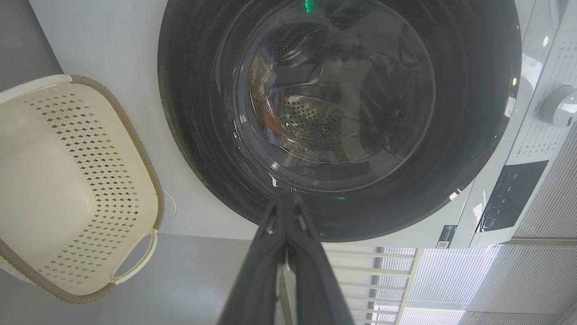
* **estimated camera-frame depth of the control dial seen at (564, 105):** 30.7 centimeters
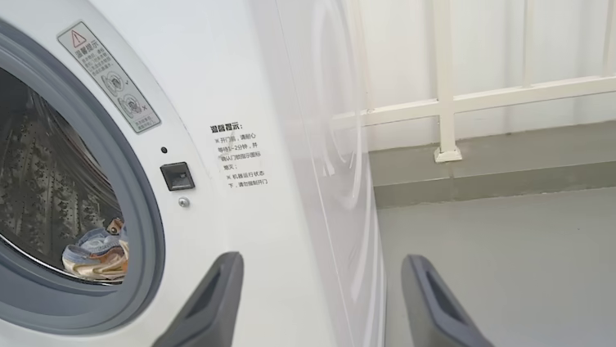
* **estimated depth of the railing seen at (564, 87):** 92.6 centimeters
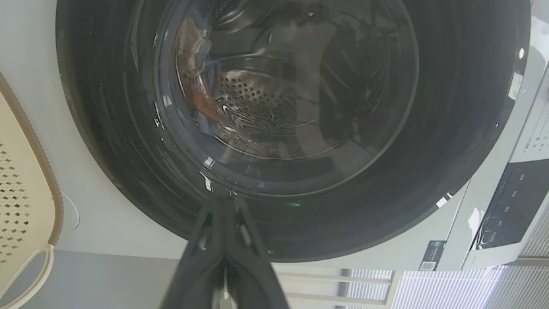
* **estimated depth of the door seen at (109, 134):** 37.2 centimeters
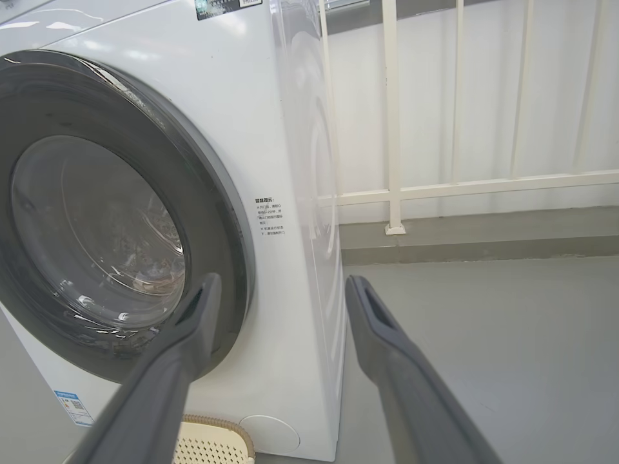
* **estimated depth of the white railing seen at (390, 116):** 100.5 centimeters
